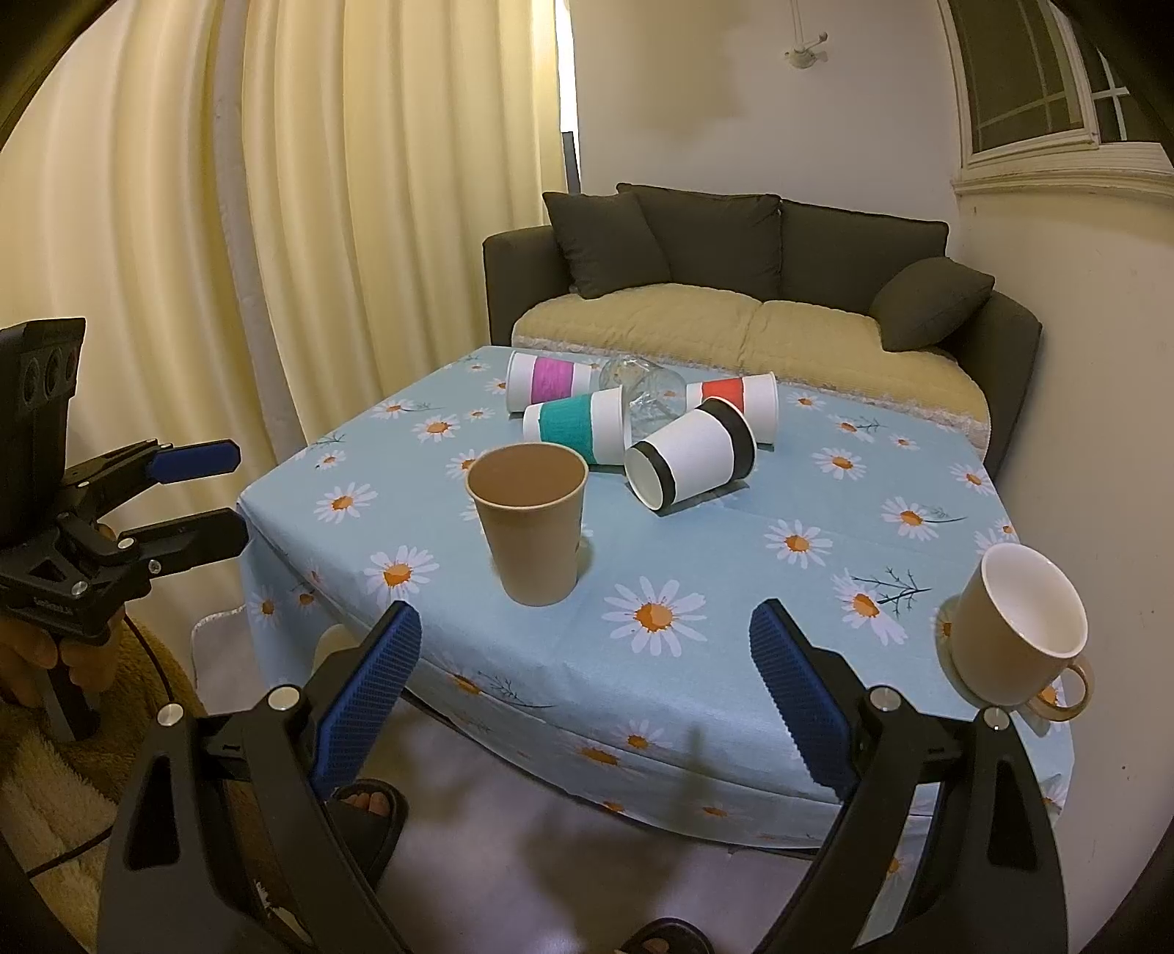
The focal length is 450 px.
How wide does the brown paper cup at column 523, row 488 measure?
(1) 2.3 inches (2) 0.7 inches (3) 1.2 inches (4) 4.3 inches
1
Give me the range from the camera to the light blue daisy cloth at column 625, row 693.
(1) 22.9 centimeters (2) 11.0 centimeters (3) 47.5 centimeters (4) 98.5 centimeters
1
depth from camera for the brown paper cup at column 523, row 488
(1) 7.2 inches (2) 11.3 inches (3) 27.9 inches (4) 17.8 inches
2
